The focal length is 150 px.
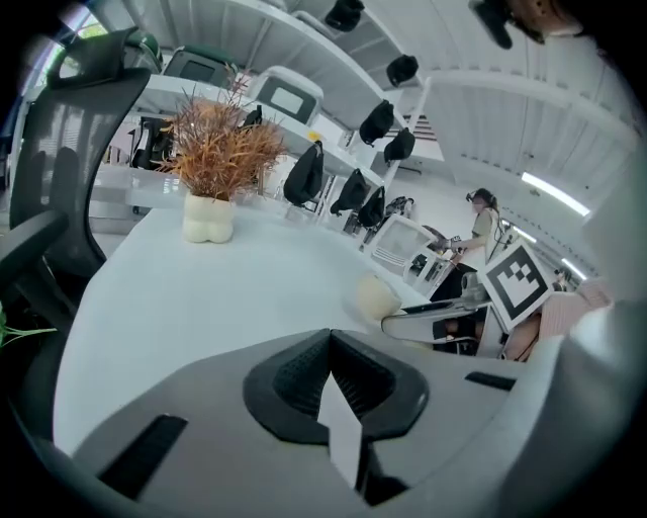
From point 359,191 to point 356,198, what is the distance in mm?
37

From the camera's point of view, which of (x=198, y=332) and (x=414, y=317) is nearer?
(x=198, y=332)

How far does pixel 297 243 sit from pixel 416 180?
455.1 cm

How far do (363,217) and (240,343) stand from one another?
938mm

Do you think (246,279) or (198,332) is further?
(246,279)

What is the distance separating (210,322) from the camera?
11.9 cm

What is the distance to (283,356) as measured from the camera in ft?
0.214

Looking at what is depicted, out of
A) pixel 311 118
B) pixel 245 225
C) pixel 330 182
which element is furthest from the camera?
pixel 330 182

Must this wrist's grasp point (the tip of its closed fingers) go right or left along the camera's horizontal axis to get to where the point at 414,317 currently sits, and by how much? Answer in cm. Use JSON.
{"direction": "right", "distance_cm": 9.3}

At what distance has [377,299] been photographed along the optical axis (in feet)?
0.604

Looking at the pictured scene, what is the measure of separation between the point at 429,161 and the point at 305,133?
380.9 cm

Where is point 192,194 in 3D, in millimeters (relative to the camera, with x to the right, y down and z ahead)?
(-208, -98, 184)

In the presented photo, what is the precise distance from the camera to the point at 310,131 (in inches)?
19.78

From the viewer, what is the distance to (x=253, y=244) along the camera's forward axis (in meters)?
0.302

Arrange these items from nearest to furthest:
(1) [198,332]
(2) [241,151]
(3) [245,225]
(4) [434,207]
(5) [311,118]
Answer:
1. (1) [198,332]
2. (2) [241,151]
3. (3) [245,225]
4. (5) [311,118]
5. (4) [434,207]

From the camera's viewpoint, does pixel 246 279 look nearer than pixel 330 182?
Yes

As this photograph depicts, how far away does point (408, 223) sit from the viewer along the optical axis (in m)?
0.981

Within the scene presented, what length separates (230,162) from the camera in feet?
0.614

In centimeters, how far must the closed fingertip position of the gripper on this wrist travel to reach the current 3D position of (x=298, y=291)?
12.3

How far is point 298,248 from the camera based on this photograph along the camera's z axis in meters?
0.383

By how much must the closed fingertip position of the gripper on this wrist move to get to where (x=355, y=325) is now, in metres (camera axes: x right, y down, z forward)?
(0.034, 0.043, 0.092)

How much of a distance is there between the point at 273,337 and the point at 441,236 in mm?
1997

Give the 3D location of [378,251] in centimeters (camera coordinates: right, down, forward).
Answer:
(42.0, -4.4, 117.1)

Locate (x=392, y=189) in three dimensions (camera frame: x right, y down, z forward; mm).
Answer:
(1946, -1956, 4012)

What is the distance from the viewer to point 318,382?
0.278 ft

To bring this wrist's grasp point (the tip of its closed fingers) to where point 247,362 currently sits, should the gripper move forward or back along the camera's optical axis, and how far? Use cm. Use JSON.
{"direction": "back", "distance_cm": 5.3}

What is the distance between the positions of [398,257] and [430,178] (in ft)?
12.046
